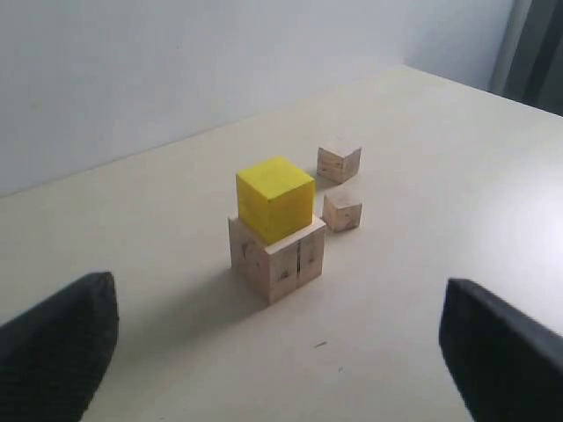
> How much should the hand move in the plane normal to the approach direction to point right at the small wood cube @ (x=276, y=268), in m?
0.005 m to the left, 0.165 m down
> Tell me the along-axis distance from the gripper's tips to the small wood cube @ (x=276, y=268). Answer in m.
0.299 m
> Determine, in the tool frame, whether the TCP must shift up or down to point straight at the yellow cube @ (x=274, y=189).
down
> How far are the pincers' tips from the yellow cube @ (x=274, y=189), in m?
0.312 m
